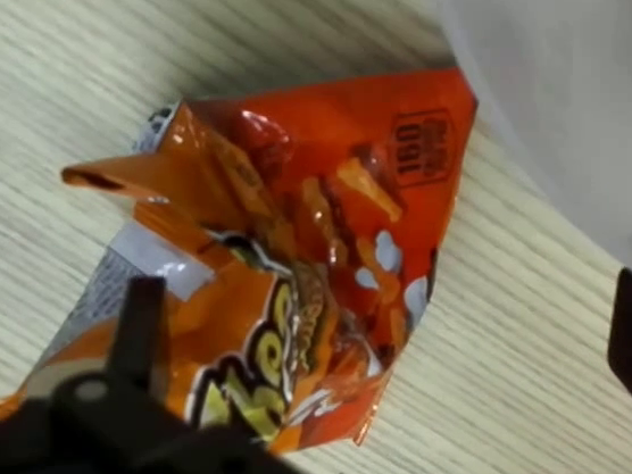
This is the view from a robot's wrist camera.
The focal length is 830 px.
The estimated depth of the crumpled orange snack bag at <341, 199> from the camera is 7 inches.
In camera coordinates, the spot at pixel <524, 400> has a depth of 10 inches.
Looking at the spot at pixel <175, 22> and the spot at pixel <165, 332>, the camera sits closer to the spot at pixel <165, 332>.
